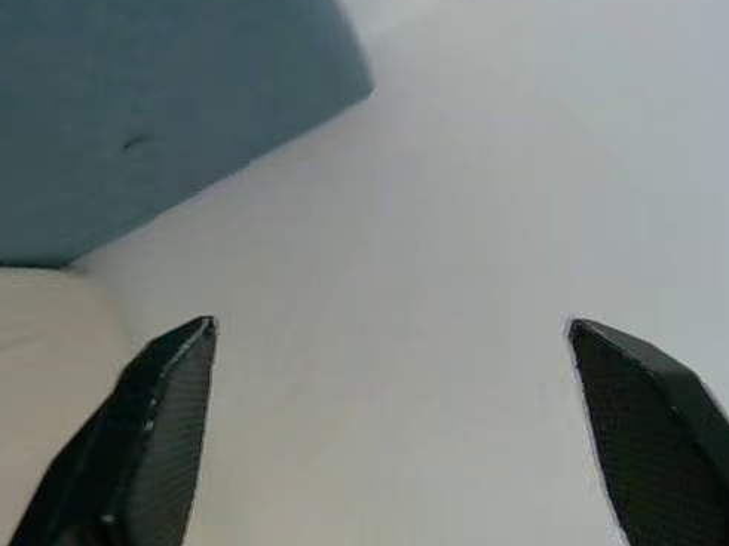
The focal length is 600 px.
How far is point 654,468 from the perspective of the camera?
8.5cm

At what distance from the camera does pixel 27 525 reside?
0.216ft

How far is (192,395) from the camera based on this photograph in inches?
3.73

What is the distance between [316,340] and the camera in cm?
80.0

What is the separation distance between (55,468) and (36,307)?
0.803 meters

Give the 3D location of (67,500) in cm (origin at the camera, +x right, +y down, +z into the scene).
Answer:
(-3.4, 2.6, 6.8)

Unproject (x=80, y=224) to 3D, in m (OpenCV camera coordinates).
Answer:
(-0.345, -0.059, 0.717)

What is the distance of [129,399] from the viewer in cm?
8.0

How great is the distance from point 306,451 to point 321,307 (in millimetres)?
192

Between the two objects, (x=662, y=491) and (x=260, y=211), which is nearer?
(x=662, y=491)

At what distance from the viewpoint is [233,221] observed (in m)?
0.823

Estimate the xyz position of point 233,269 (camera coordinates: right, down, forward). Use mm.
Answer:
(-180, -5, 822)

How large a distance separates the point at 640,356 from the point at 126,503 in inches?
2.93

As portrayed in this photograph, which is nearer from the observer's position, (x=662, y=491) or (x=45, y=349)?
(x=662, y=491)

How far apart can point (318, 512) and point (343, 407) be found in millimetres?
146

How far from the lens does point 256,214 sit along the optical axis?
0.819 metres

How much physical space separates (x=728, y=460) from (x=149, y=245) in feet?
2.777

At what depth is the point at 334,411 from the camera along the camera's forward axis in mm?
794

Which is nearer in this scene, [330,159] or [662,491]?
[662,491]

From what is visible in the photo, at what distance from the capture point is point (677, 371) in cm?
8.7

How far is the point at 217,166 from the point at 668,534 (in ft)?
2.398
